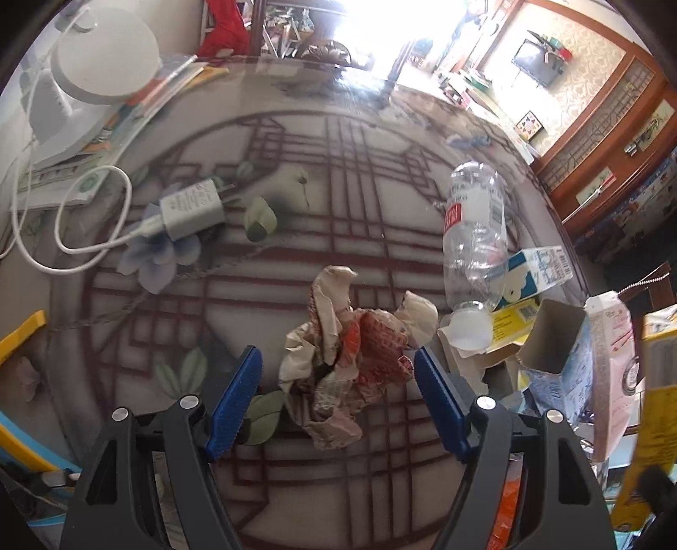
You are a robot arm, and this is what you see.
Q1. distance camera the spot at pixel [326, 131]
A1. Approx. 25.1 centimetres.

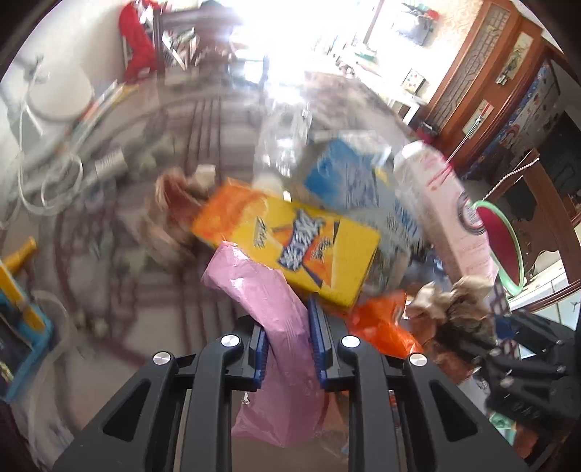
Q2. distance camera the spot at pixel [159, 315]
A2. Approx. 15.7 centimetres.

